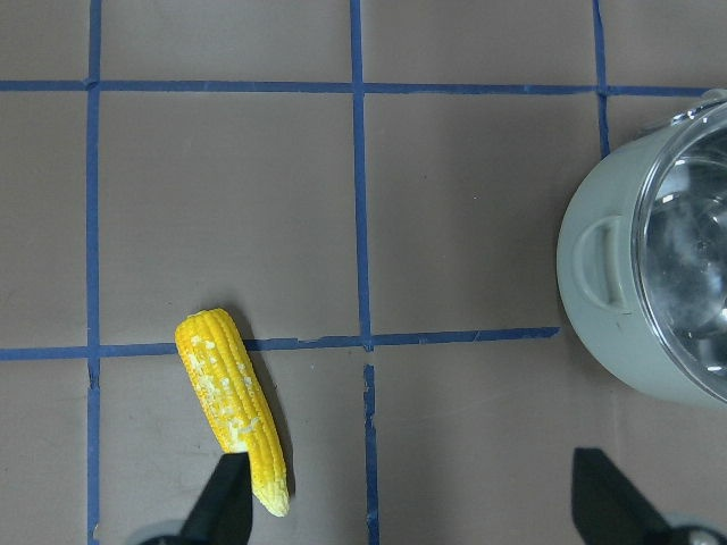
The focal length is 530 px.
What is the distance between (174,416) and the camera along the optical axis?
46.3cm

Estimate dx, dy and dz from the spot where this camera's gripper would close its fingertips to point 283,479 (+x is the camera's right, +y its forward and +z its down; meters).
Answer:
(-0.083, 0.286, 0.116)

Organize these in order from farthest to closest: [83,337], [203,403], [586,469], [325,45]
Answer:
[325,45] > [83,337] > [203,403] > [586,469]

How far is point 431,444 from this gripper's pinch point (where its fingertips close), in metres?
0.341

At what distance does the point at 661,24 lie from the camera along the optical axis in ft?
1.768

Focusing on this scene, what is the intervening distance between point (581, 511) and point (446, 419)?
0.354 metres

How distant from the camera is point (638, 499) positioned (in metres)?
0.118

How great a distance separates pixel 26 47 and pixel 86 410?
330 mm

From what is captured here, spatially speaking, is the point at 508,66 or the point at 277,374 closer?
the point at 277,374

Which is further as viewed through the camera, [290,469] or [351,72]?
[351,72]

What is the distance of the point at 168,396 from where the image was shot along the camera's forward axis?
46.4 centimetres

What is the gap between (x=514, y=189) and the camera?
0.510 m

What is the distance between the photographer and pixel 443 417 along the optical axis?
486mm

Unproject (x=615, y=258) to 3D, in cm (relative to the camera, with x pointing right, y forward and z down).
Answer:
(18.7, 39.5, -1.2)

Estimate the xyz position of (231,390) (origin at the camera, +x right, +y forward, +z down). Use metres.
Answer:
(-0.109, 0.424, 0.093)

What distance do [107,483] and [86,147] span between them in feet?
0.971

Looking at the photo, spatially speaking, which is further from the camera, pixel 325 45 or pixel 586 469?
pixel 325 45

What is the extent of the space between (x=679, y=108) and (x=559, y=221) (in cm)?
17.7

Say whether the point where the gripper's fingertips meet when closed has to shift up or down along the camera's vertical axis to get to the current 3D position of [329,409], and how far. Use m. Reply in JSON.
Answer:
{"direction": "down", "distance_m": 0.065}

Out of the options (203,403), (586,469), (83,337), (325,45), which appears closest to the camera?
(586,469)

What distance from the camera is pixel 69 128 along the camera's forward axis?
0.471 meters

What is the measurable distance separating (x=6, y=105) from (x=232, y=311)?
0.272 meters

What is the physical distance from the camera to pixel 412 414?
0.484 m

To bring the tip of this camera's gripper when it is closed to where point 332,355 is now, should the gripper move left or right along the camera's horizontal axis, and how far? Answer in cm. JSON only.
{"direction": "left", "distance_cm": 4.4}

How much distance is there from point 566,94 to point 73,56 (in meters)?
0.467

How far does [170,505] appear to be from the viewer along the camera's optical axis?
1.499 feet

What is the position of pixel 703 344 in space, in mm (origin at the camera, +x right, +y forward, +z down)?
(302, 470, 63)
